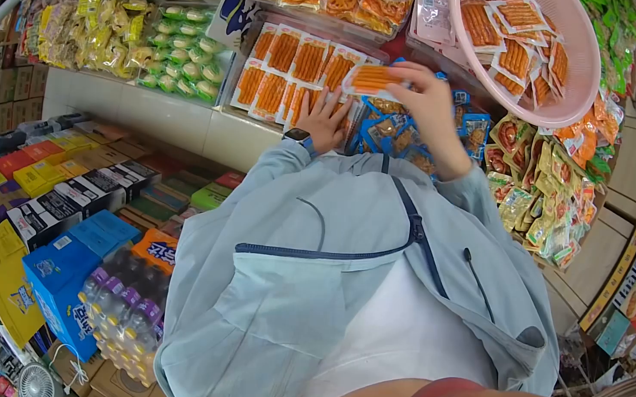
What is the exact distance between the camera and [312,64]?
20.95 inches

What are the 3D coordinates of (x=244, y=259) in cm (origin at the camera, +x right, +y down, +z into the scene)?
(-5.1, 4.1, 17.4)

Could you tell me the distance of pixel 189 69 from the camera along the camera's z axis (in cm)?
54.2

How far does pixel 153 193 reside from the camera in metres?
1.06

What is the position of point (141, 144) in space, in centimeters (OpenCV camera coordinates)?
(-112.1, -34.7, 140.0)

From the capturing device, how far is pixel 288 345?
146 mm

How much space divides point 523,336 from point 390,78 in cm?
35.5

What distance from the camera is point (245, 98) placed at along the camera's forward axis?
21.87 inches

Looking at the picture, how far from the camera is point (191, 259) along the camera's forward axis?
24.7cm

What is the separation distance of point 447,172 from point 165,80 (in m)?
0.67

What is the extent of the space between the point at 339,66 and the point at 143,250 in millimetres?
766

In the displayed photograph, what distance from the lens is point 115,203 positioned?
2.800ft

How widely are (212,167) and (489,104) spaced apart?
4.596ft

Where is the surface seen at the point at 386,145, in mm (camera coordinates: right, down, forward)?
(137, -106, 512)

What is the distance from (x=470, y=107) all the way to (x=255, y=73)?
19.02 inches

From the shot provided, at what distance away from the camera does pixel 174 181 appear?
120.8cm

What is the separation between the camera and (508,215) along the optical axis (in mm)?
536
